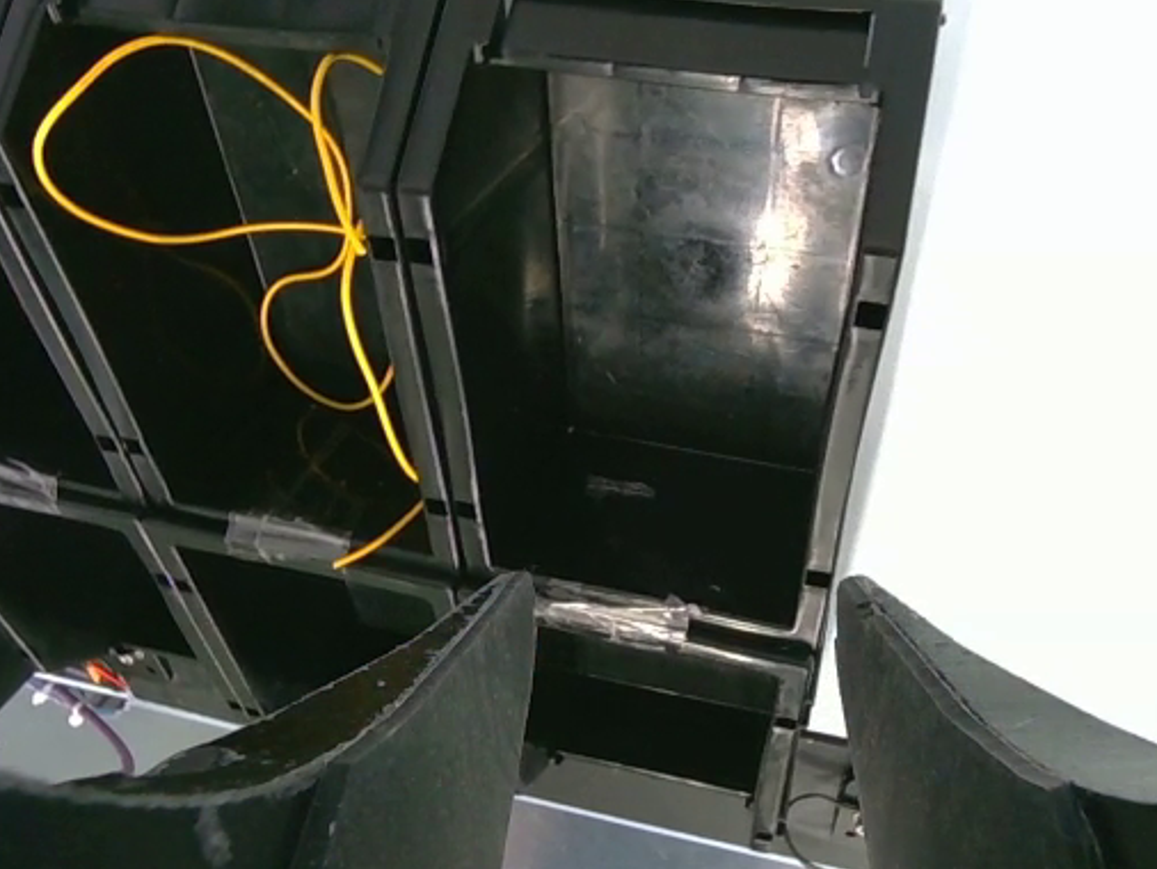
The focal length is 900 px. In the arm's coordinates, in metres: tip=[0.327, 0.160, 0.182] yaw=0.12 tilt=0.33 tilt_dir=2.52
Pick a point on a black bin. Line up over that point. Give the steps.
Black bin: at (657, 172)
Where the gripper would land: (818, 215)
Error right in the image ~ -0.050 m
Error up in the image ~ 0.010 m
Image right, in the arm's axes = (cos(yaw), sin(yaw)) = (cos(0.12), sin(0.12)) = (0.993, 0.120)
Image up, in the arm's axes = (-sin(yaw), cos(yaw)) = (-0.120, 0.993)
Move = error right * image right + error up * image up = -0.050 * (0.993, 0.120) + 0.010 * (-0.120, 0.993) = (-0.051, 0.004) m
New position = tip + move = (0.327, 0.160) + (-0.051, 0.004) = (0.276, 0.164) m
Distance to move = sqrt((-0.051)**2 + 0.004**2) = 0.051 m
Lined up already (within 0.02 m)? 0.051 >= 0.02, so no
